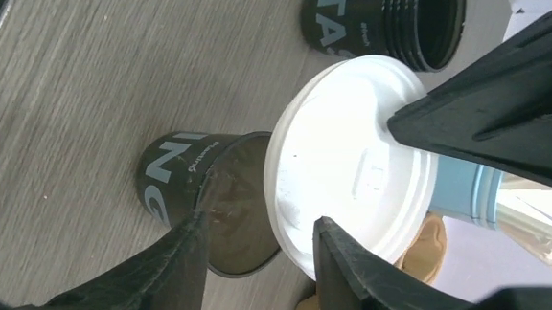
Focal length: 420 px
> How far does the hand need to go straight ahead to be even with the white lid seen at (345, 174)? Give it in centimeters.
About 2.8 centimeters
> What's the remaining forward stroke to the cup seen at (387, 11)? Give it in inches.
About 7.6 inches
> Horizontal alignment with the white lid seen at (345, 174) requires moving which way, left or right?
Right
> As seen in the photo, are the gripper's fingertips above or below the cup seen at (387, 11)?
Below
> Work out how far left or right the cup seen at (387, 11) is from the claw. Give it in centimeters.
Right by 8.9 centimeters
